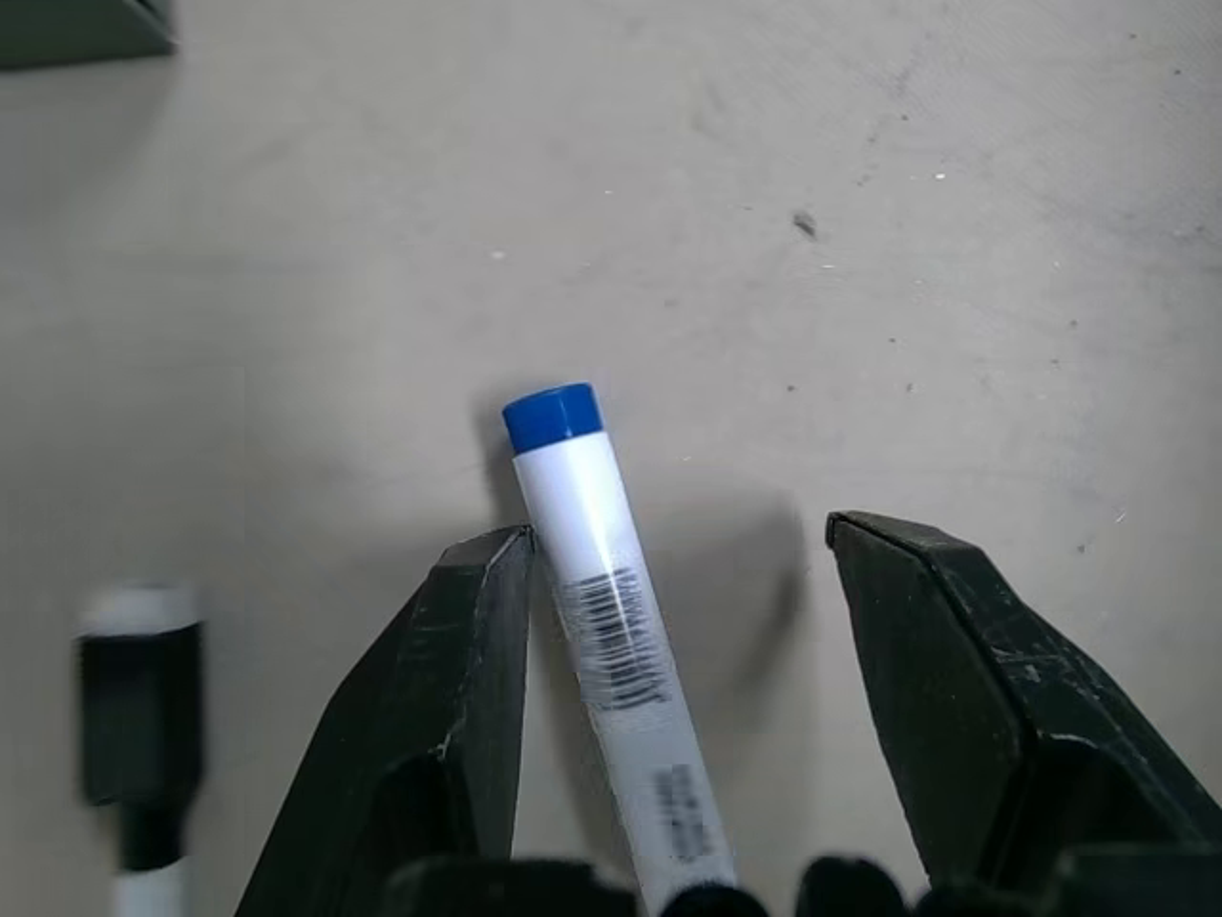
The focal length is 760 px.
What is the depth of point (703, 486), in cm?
12.0
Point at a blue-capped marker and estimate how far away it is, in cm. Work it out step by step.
Pixel: (606, 621)
Edge pixels: (572, 662), (668, 634)
Apparent size = sqrt((668 - 572)^2 + (662 - 634)^2) = 100 px
Real size ≈ 1.4 cm
Depth = focal length * real size / apparent size = 760 * 1.4 / 100 = 10.6 cm
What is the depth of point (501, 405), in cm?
11.9
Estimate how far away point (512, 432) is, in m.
0.109
